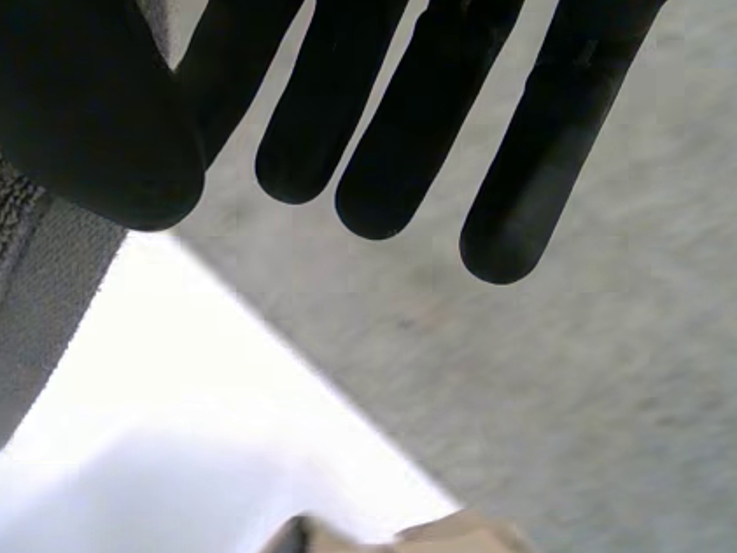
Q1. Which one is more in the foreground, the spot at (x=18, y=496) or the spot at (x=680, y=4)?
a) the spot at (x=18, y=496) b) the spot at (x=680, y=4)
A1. a

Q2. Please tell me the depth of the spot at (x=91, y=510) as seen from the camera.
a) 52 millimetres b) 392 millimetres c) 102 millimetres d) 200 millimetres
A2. b

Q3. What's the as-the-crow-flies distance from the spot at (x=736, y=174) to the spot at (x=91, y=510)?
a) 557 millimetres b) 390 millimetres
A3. a

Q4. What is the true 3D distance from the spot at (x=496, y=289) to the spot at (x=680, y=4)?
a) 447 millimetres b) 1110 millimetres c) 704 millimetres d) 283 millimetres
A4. d

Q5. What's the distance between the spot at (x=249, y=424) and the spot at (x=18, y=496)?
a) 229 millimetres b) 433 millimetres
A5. a

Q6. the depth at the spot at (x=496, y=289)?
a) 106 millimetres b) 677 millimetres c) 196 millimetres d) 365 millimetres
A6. b

